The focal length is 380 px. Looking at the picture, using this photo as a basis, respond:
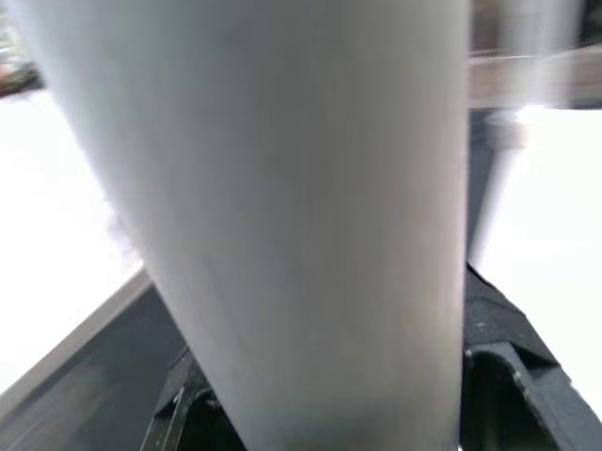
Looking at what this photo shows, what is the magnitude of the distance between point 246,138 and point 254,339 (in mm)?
28

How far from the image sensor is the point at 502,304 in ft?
0.219

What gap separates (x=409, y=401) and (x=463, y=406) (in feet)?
0.050

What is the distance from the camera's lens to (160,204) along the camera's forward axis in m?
0.045

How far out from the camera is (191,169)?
0.042 m

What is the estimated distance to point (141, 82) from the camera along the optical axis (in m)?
0.039

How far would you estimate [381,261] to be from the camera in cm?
4.8

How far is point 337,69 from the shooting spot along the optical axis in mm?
39

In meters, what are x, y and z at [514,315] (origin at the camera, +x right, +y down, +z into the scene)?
(0.036, 0.016, 0.064)

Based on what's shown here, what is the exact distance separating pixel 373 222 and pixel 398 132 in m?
0.011

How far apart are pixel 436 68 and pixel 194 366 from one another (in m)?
0.058

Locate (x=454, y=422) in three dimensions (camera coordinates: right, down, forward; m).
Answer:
(0.025, 0.033, 0.062)

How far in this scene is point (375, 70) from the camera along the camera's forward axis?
4.0 cm

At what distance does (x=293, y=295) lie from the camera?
1.91 inches

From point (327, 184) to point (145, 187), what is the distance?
0.022 meters

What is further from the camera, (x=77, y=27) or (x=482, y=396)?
(x=482, y=396)

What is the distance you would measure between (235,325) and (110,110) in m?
0.031

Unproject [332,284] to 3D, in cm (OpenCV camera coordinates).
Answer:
(0.4, 0.8, 4.8)

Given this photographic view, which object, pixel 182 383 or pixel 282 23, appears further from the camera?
pixel 182 383

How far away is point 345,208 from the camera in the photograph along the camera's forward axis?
0.045 m
